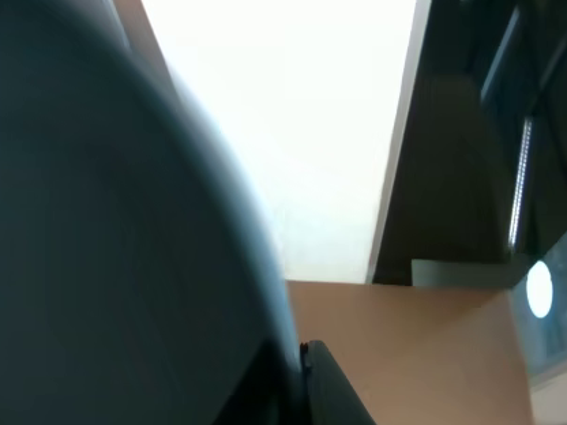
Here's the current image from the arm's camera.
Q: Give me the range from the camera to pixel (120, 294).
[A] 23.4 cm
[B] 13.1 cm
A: B
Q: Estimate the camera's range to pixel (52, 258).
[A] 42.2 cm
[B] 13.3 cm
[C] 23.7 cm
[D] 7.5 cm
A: B
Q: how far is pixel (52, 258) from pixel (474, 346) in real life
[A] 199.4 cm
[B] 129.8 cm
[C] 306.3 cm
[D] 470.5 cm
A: B
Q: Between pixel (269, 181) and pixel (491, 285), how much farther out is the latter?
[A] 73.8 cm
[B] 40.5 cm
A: B
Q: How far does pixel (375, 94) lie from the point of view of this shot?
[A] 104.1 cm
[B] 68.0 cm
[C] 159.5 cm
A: B
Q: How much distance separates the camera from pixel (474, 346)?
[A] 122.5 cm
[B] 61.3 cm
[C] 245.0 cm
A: A
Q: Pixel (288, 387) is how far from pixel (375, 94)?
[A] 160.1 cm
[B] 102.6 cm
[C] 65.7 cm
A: C
